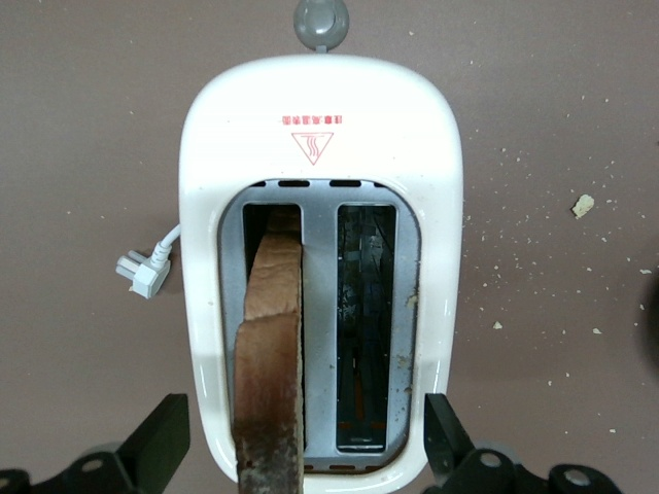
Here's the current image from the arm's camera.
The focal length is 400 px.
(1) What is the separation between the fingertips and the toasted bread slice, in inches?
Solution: roughly 2.0 inches
